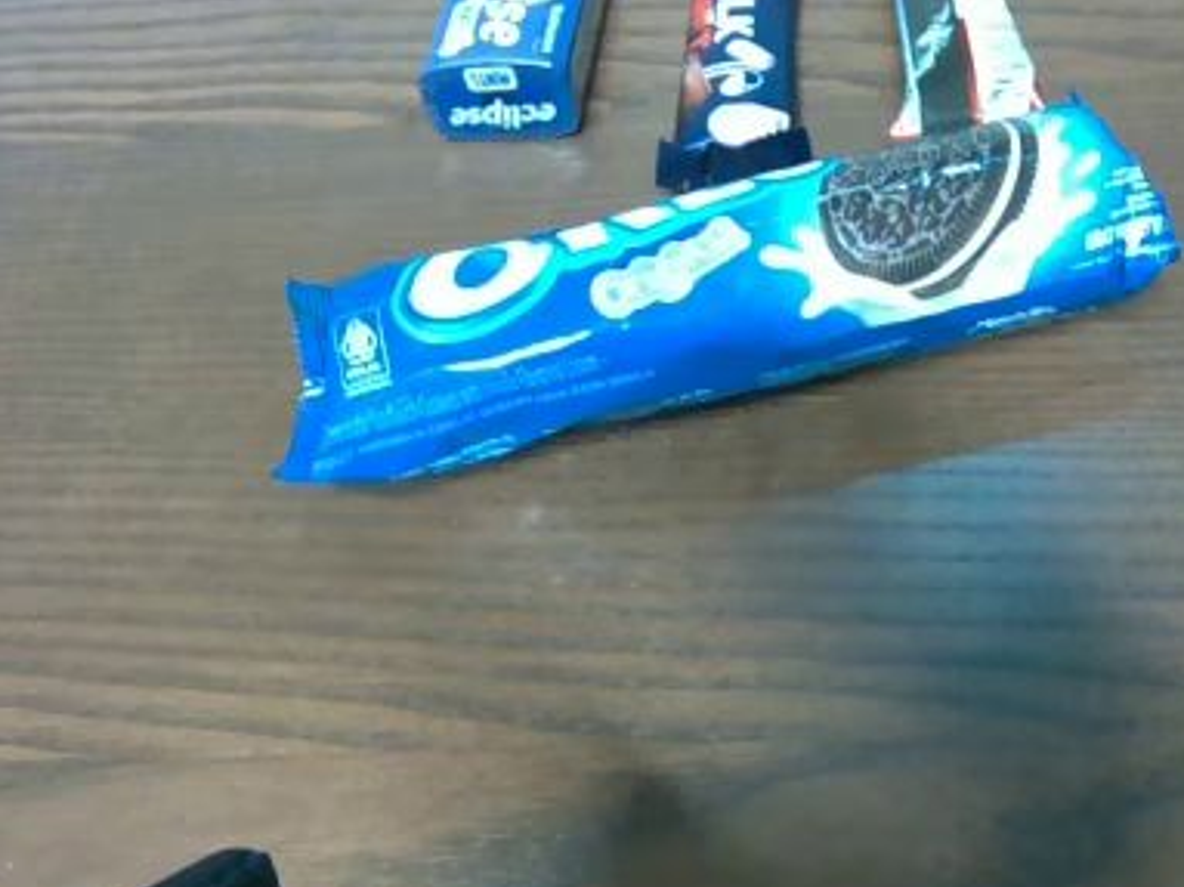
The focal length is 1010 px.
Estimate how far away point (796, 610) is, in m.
0.20
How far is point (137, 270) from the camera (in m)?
0.26
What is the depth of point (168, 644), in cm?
20.6
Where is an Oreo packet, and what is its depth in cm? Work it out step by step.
Position in the image: (808, 270)
Edge pixels: (304, 391), (1154, 194)
Apparent span = sqrt((1154 - 304)**2 + (391 - 194)**2) = 873 px
Physical span ~ 17.0 cm
Depth = focal length * physical span / apparent span = 1010 * 17.0 / 873 = 19.7 cm
